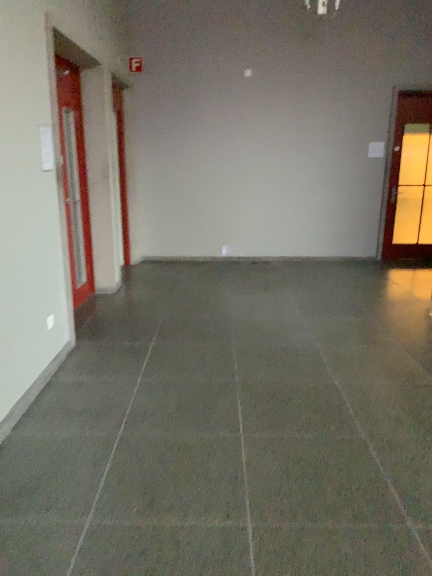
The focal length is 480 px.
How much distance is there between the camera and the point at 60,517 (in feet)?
6.74

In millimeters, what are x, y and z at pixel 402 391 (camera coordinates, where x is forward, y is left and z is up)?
(3205, -1263, -739)

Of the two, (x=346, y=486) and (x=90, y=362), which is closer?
(x=346, y=486)

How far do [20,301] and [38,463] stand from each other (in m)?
1.00

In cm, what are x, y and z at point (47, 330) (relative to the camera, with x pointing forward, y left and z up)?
(335, 118, -34)

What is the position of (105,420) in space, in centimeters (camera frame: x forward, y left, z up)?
(281, 65, -82)

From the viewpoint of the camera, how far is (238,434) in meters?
2.69

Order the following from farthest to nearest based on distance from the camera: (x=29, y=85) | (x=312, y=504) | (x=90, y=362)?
(x=90, y=362) → (x=29, y=85) → (x=312, y=504)

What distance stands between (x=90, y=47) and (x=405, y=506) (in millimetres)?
4437

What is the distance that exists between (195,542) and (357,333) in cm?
281

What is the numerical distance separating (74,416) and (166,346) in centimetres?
120

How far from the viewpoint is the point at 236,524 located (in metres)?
2.03

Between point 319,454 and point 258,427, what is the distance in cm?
39

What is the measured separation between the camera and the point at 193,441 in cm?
262

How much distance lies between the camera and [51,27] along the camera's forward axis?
3479 millimetres

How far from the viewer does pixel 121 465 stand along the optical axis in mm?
2400

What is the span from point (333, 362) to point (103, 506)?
83.7 inches

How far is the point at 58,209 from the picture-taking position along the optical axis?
144 inches

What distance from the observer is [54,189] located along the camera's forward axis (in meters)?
3.53

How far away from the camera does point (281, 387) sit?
3.26 metres

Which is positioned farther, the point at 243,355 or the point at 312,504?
the point at 243,355

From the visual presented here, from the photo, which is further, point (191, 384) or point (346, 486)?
point (191, 384)

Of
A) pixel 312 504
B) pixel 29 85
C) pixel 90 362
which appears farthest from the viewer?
pixel 90 362
